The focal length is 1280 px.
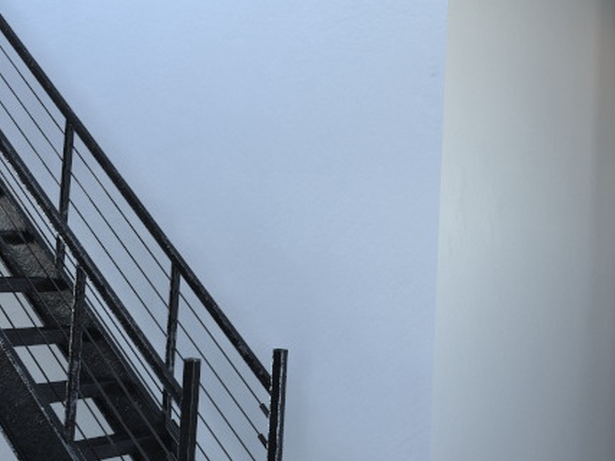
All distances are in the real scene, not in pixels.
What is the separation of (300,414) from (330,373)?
0.20 meters

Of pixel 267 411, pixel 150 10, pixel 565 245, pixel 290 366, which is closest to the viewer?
pixel 267 411

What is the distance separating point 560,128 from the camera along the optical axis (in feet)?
19.1

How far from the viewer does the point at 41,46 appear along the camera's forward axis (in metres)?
5.49

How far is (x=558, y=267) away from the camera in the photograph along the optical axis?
5846mm

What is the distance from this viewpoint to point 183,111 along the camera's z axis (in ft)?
16.8

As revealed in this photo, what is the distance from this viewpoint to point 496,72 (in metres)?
5.06

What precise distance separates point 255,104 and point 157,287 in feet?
2.75

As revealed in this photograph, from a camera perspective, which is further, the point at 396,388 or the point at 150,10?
the point at 150,10

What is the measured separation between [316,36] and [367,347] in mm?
1183

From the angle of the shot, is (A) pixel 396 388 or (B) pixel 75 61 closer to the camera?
(A) pixel 396 388

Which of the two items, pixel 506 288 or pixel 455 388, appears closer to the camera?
pixel 455 388

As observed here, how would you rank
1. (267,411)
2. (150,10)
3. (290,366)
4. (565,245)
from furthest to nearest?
(565,245) → (150,10) → (290,366) → (267,411)

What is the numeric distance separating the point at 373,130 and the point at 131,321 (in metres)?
1.18

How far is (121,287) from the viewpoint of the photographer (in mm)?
5242

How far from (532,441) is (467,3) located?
195 cm

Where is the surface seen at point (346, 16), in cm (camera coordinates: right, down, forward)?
(15, -81, 479)

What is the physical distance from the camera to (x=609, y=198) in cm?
659

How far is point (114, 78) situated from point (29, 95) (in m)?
0.46

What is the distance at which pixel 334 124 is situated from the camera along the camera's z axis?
4.80m

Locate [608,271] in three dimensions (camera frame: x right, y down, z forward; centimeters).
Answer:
(153, 20, 659)

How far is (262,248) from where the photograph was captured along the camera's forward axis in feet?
16.2

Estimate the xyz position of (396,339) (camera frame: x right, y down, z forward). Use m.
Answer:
(0.32, 0.38, 4.66)
